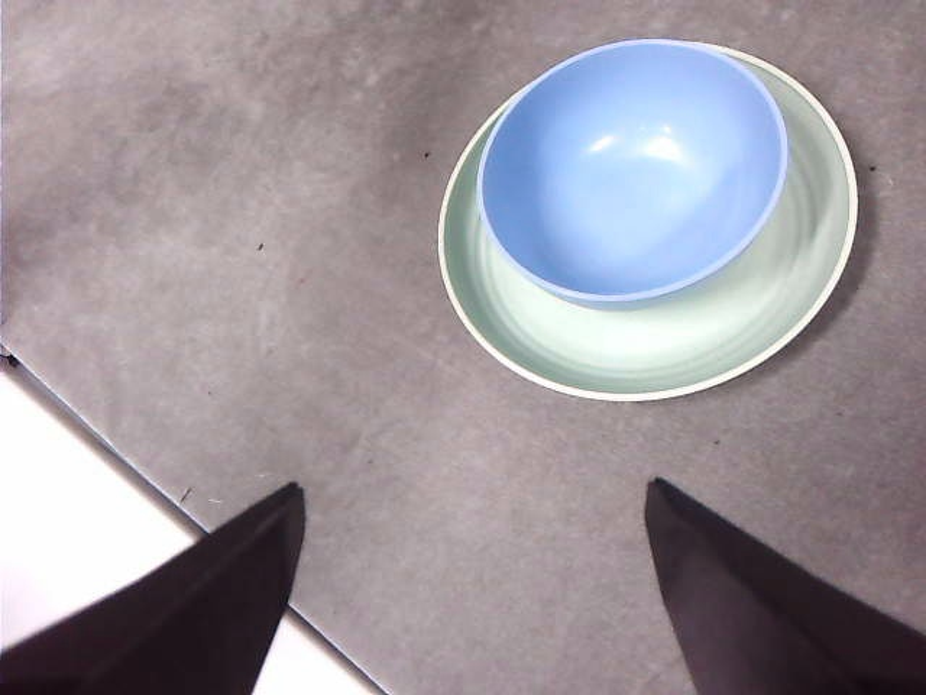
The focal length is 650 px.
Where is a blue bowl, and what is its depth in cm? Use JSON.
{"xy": [631, 170], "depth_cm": 36.2}
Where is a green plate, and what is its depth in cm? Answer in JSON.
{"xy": [683, 343], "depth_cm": 31.6}
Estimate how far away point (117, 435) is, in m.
0.405
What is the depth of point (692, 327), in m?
0.319
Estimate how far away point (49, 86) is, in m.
0.552
